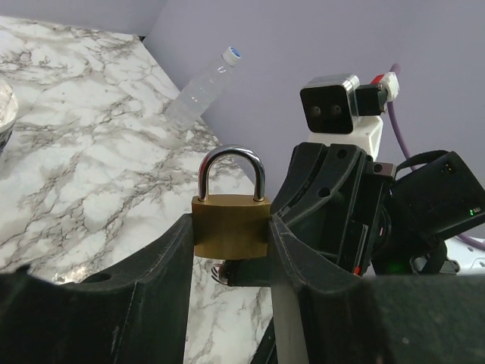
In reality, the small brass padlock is 0.036 m wide.
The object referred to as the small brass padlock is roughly 0.054 m long.
